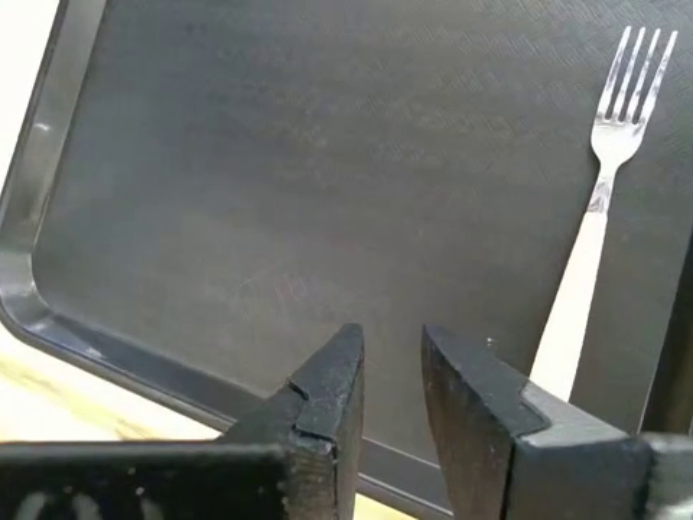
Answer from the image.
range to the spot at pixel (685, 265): 22 cm
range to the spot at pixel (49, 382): 34 cm
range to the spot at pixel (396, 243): 27 cm
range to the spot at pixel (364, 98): 29 cm
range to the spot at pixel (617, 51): 24 cm
